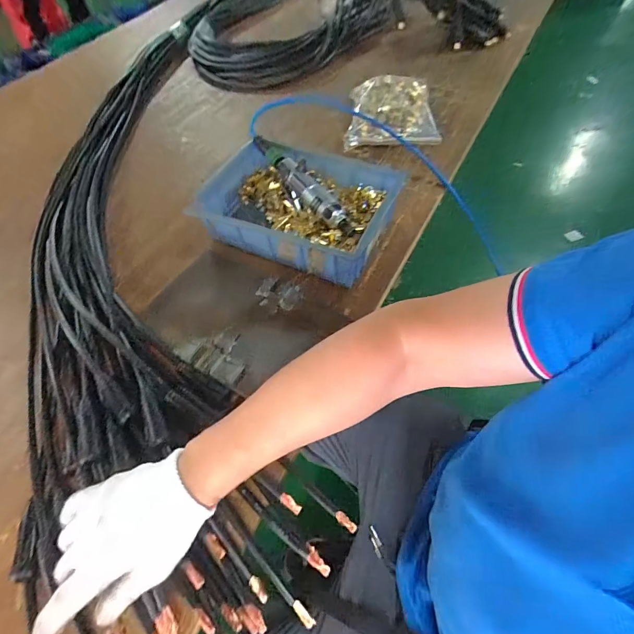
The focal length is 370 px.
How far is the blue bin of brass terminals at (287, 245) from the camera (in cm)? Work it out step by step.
Endpoints: (214, 174), (382, 233)
Actual size ~ 29.2 cm
Apparent size = sqrt((382 - 214)**2 + (233 - 174)**2) = 178 px
Depth = focal length * actual size / apparent size = 370 * 29.2 / 178 = 60.7 cm
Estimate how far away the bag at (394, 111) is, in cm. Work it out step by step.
Endpoints: (343, 137), (442, 137)
Actual size ~ 20.4 cm
Apparent size = 442 - 343 = 99 px
Depth = focal length * actual size / apparent size = 370 * 20.4 / 99 = 76.2 cm
